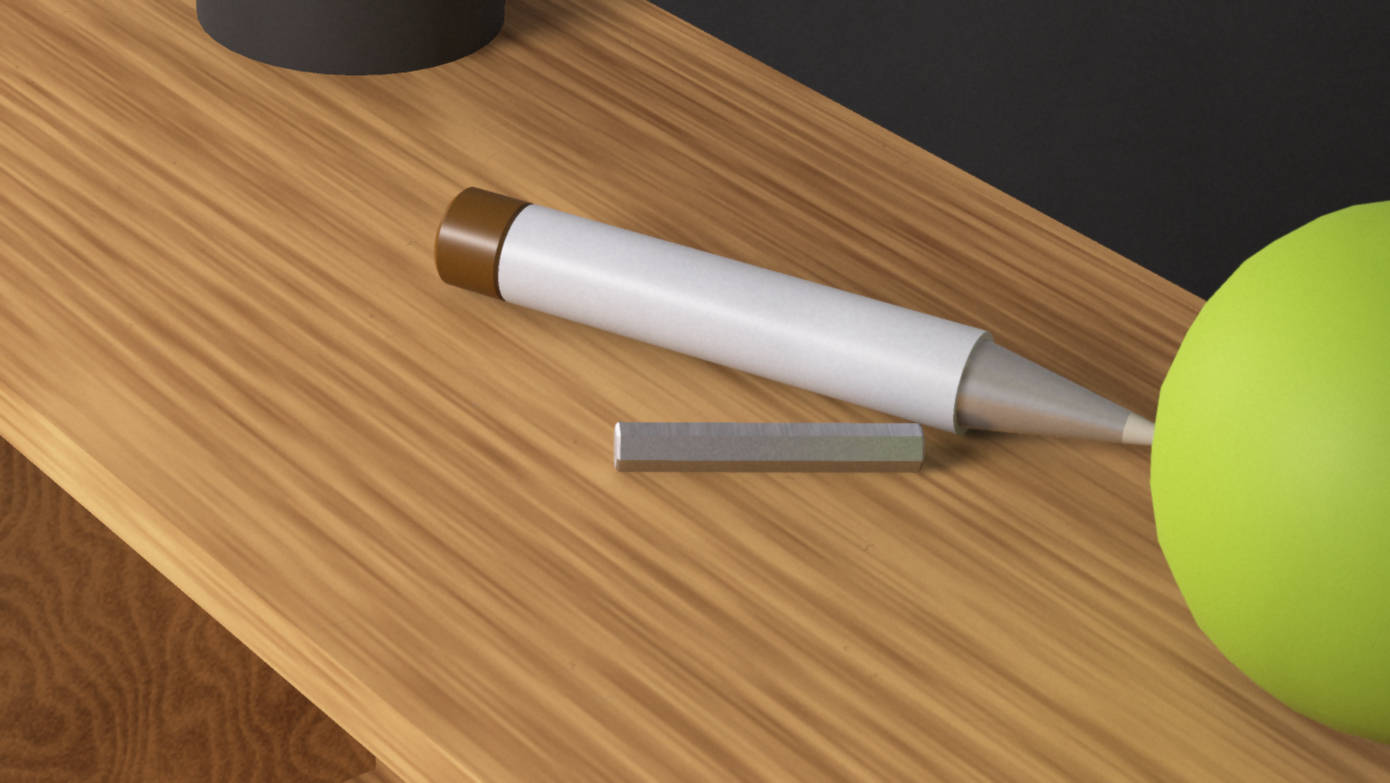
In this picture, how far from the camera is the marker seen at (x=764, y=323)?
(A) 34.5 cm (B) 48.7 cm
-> B
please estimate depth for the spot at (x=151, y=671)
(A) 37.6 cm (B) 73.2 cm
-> B
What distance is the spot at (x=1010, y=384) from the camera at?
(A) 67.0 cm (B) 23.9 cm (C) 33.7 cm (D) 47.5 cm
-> D
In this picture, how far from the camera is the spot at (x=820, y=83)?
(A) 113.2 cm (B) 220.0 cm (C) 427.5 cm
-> A
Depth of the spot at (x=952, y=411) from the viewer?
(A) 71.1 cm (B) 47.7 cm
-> B
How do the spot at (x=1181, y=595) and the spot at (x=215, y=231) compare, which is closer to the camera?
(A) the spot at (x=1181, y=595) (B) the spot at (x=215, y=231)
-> A
